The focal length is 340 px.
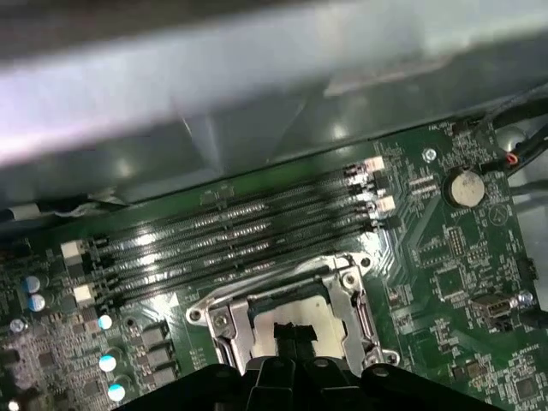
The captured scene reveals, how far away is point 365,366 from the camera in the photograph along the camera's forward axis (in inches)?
7.10

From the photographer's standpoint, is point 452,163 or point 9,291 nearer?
point 9,291

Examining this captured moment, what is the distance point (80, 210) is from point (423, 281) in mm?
181

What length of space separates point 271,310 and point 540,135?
0.647 feet

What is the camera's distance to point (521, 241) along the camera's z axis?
0.199m

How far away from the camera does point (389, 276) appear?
0.189 m

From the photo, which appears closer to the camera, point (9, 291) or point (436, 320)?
point (9, 291)

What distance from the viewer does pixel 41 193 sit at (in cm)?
11.7

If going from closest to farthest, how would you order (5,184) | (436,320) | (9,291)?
(5,184) → (9,291) → (436,320)

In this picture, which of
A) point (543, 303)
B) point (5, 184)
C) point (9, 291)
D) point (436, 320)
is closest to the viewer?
point (5, 184)

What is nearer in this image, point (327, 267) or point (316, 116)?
point (316, 116)

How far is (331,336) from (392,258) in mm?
55

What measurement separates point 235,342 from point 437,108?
5.78 inches

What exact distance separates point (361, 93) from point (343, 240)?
0.109 m

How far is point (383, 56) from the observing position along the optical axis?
0.221ft

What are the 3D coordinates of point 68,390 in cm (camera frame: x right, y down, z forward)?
(-10.4, 9.2, 17.0)

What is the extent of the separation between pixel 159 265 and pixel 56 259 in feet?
0.168

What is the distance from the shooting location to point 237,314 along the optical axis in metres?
0.173

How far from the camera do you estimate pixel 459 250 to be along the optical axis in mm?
194

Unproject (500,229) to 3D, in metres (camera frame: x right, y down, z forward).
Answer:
(0.133, 0.012, 0.197)

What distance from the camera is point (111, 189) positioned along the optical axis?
0.143m

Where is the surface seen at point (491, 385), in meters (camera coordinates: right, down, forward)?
(0.128, 0.103, 0.196)

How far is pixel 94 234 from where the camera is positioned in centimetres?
17.0
